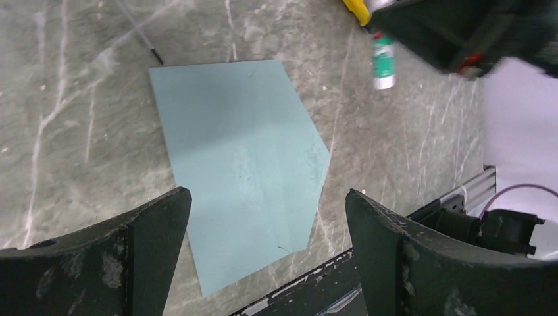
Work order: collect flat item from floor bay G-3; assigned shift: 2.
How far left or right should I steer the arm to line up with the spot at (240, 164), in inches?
1.3 in left
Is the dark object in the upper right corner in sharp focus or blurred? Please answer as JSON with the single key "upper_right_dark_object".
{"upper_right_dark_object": "blurred"}
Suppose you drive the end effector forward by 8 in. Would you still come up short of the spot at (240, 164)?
nope
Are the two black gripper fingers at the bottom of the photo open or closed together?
The two gripper fingers are open, with a clear gap between them.
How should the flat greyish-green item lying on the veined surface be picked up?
It should be gripped gently at one edge and lifted slowly, so that it is not creased.
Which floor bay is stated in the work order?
Floor bay G-3
